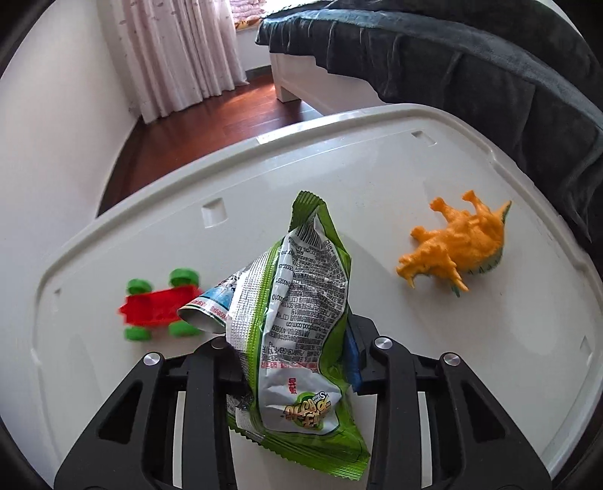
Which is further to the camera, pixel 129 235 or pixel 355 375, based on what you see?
pixel 129 235

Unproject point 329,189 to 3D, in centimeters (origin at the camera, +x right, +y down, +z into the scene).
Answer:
(2.0, -4.3, 17.7)

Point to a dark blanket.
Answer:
[470, 75]

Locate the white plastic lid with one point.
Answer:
[433, 326]

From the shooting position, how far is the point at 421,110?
0.783 feet

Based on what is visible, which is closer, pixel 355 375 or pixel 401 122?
pixel 355 375

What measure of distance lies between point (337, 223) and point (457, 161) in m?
0.155

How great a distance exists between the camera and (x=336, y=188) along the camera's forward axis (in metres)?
0.177

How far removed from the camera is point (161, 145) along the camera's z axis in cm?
106.2

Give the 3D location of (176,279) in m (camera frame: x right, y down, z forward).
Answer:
(-0.075, 0.021, 0.122)

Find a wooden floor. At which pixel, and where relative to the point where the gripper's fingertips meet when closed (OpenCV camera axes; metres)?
(211, 120), offset (-0.528, -0.746, 0.992)

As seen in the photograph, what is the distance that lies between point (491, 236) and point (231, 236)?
0.566 feet

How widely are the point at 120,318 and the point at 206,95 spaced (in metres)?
1.758

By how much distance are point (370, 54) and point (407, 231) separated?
0.408m

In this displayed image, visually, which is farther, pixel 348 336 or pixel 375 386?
pixel 348 336

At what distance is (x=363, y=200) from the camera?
0.167 m

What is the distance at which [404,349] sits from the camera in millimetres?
73

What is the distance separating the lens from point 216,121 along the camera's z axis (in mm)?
1105

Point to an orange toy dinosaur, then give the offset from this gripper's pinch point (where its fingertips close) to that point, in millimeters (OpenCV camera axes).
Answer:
(456, 245), offset (85, -34, -22)

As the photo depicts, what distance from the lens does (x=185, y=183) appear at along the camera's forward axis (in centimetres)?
19.5

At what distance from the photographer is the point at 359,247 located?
147 mm
